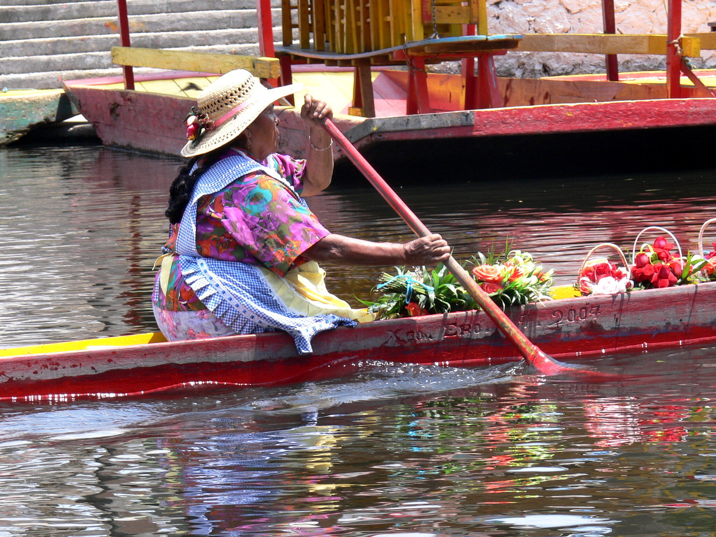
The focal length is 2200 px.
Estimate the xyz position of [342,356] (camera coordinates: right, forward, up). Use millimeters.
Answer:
(-58, 8359, -332)

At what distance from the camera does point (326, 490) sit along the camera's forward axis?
593 cm

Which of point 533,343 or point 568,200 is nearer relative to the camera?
point 533,343

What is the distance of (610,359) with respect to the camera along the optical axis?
877cm

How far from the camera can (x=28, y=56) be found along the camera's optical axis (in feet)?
95.4

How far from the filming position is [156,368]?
7.98 m

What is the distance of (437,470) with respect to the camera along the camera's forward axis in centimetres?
619

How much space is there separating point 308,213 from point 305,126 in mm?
9978

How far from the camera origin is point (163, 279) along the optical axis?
8.23m

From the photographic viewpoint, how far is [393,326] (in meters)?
8.41

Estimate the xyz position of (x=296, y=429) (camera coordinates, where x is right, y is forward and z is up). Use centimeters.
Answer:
(-20, 717, -53)

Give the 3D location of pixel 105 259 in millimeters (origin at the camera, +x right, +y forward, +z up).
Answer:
(-1543, 13477, 52)

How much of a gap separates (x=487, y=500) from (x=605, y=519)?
0.41 metres

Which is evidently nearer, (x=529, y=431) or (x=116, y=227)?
(x=529, y=431)

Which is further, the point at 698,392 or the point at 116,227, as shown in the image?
the point at 116,227

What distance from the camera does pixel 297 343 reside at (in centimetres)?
812

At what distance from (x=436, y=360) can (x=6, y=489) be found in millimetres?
2739

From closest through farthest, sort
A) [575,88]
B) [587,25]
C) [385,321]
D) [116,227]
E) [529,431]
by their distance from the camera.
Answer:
[529,431], [385,321], [116,227], [575,88], [587,25]

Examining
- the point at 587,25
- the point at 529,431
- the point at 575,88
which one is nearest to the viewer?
the point at 529,431

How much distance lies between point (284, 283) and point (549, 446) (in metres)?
1.85

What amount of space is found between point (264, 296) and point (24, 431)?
1.17 meters

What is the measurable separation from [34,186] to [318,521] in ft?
49.2

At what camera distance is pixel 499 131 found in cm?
1658
